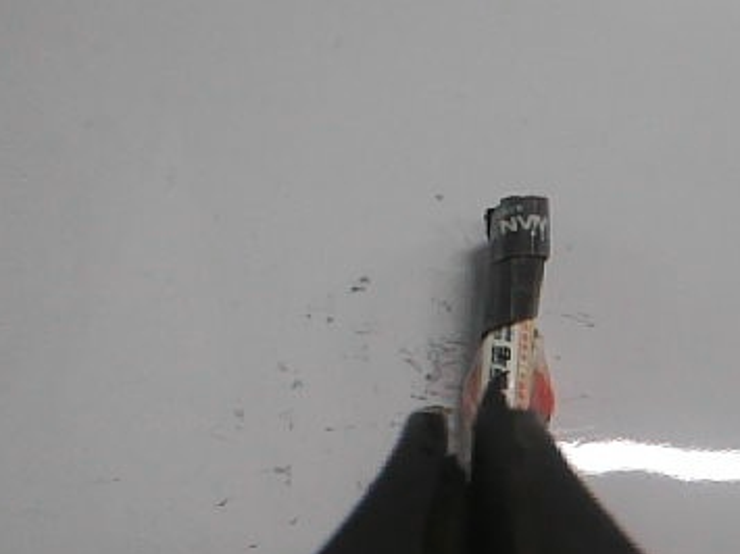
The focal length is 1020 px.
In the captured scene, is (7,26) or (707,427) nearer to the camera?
(707,427)

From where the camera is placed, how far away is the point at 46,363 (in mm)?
357

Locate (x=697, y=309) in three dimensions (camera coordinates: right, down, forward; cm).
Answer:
(11.2, 1.1, 34.1)

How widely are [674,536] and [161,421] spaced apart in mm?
172

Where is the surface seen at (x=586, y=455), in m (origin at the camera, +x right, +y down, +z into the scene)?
(0.072, 0.059, 0.334)

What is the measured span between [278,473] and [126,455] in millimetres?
50

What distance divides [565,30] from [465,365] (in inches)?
5.02

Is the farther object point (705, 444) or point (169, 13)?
point (169, 13)

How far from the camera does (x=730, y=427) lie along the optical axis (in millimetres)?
332

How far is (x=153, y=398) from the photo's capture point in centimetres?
35.1

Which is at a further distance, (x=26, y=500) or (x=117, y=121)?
(x=117, y=121)

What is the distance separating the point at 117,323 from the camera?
1.173 feet

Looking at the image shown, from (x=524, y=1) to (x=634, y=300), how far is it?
4.61 inches

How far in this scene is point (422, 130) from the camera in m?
0.362

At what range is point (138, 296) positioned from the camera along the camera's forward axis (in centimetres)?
35.9

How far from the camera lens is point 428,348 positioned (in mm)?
347

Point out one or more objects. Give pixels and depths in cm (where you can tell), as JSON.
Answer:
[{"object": "whiteboard", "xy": [126, 111], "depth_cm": 37.3}, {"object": "marker", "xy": [513, 309]}]

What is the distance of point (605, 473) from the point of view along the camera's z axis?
333 mm
